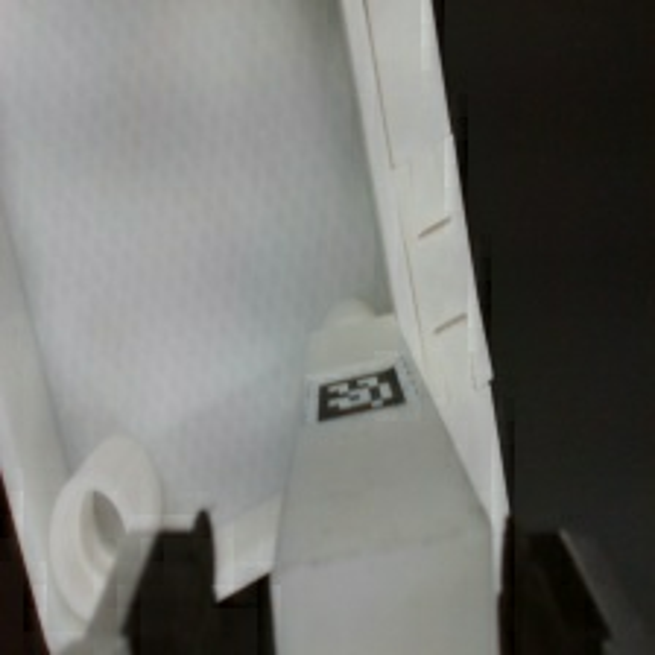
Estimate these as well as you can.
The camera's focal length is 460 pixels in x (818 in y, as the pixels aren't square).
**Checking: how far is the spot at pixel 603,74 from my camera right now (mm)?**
183mm.

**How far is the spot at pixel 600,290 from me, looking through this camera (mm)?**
192mm.

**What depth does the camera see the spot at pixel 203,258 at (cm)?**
18.6cm.

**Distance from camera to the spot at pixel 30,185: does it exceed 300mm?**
No.

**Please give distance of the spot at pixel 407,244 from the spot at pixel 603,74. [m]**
0.092m.

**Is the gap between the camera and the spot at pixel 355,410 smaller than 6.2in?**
Yes.

